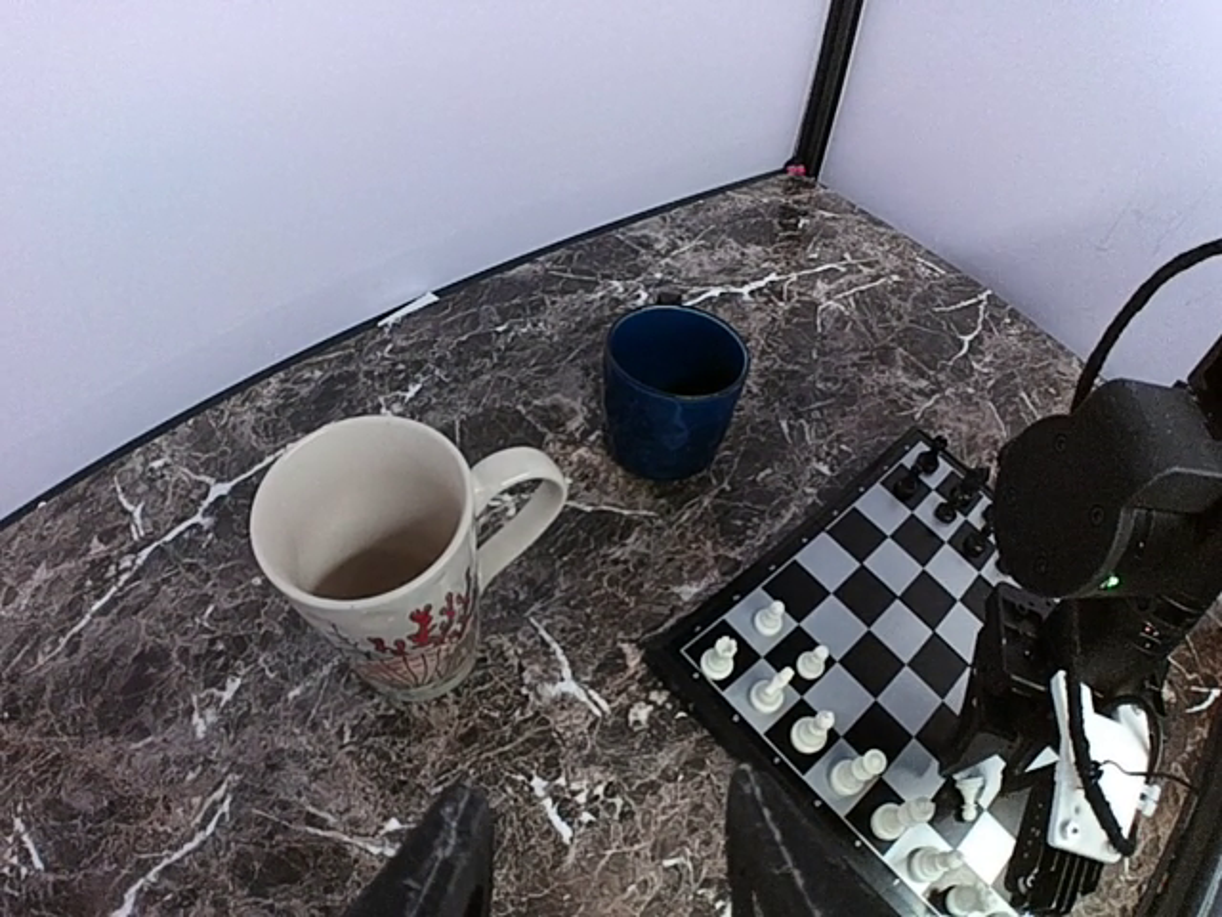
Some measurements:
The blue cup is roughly 0.081 m across.
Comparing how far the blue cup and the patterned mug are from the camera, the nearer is the patterned mug.
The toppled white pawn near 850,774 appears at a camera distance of 0.283 m.
